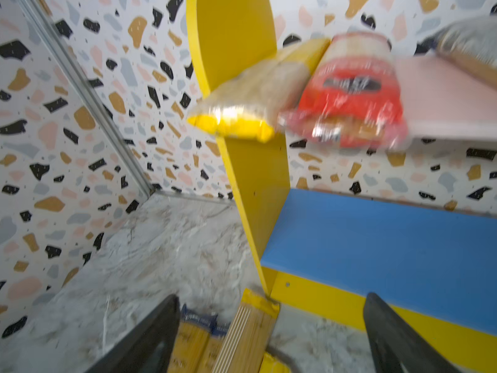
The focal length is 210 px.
Q1. Tell me whether the blue board at (x=414, y=245) is left or right of the end effector.
A1. right

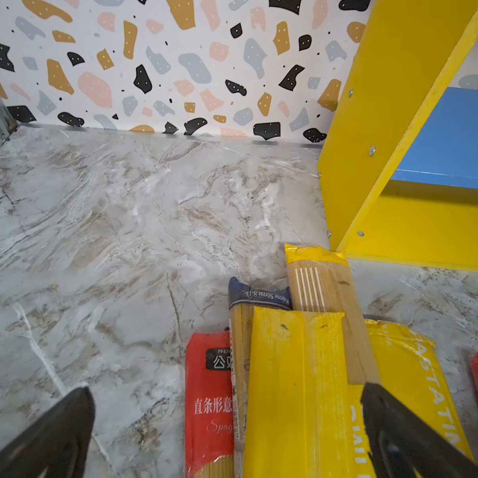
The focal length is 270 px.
Q2. Tell me whether the yellow pack at (x=294, y=393) is left or right of the end effector.
A2. right

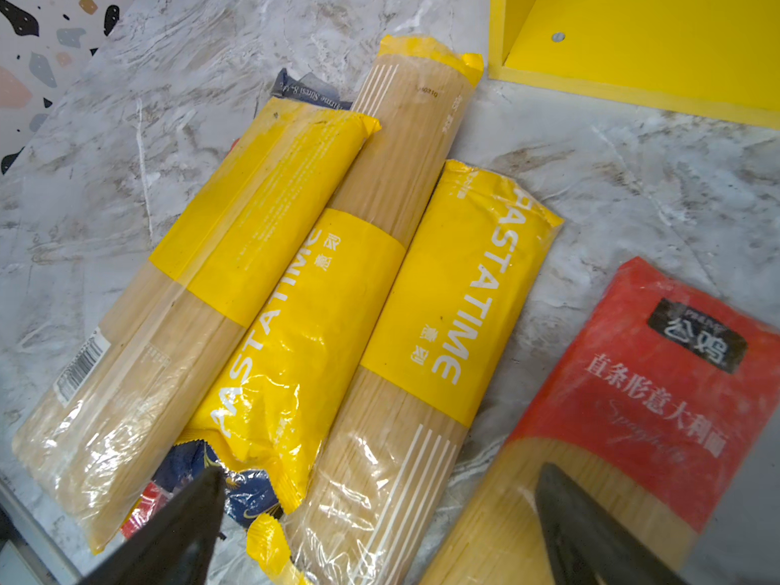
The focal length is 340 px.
Q3. Tell me whether the dark blue pack at (x=240, y=492) is left or right of the end effector.
A3. left

